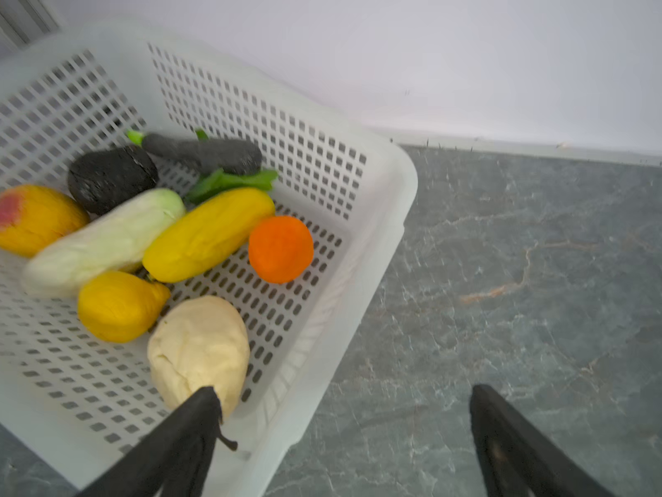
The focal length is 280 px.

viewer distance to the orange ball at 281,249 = 24.7 cm
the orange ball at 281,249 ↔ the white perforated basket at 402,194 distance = 11.2 cm
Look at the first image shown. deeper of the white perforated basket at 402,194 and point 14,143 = point 14,143
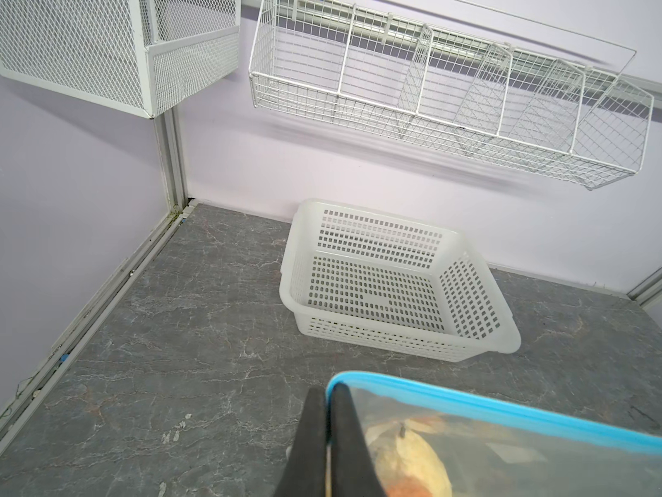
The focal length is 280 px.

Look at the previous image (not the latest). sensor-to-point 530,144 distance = 38.3 cm
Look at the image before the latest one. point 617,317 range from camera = 28.7 cm
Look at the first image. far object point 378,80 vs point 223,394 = point 378,80
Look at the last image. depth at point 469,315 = 49.3 cm
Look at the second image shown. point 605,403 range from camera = 48.7 cm
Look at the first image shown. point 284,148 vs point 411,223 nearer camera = point 284,148
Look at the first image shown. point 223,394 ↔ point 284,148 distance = 20.3 cm
